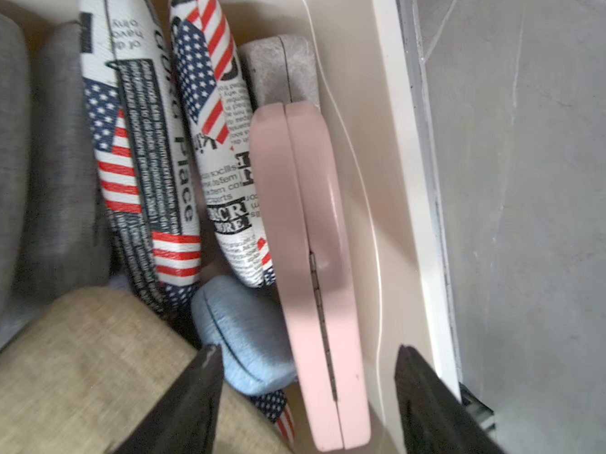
how far r the fingers from the pink case @ (x=315, y=266)
(in mm) -> 32 millimetres
